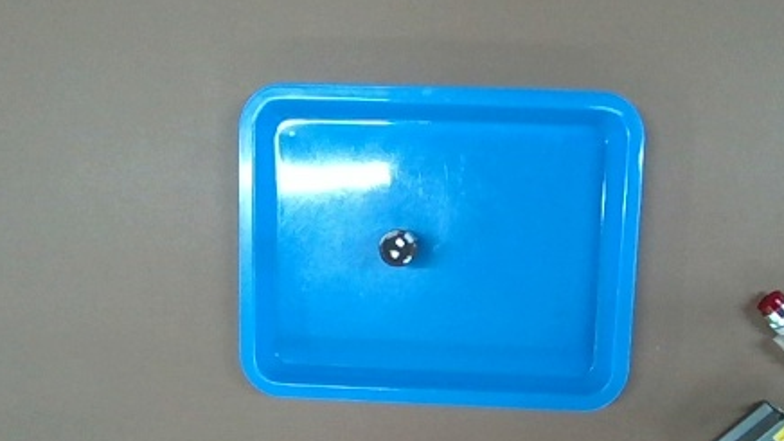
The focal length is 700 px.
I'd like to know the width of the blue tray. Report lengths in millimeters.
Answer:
336 millimeters
